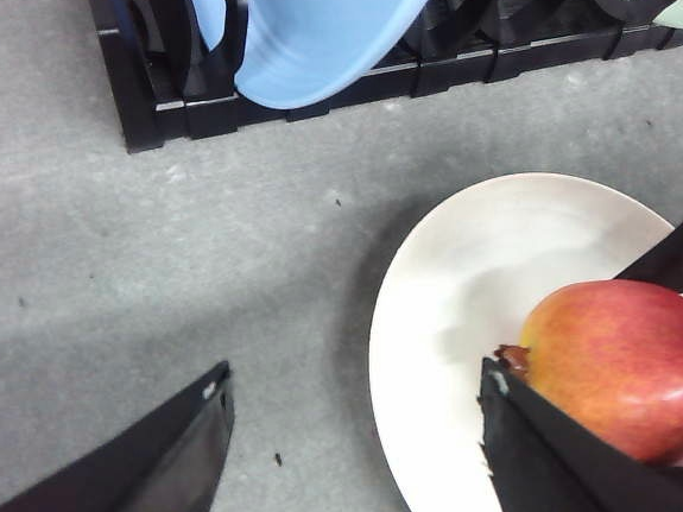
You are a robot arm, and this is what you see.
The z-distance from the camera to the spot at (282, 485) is 0.230 m.
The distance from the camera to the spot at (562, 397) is 0.201 m.
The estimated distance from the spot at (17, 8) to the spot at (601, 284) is 0.310 m.
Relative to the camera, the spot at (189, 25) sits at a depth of 0.265 m.
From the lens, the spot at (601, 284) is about 0.216 m away.
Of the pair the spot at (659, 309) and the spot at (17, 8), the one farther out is the spot at (17, 8).
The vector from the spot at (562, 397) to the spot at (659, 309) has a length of 0.048 m.
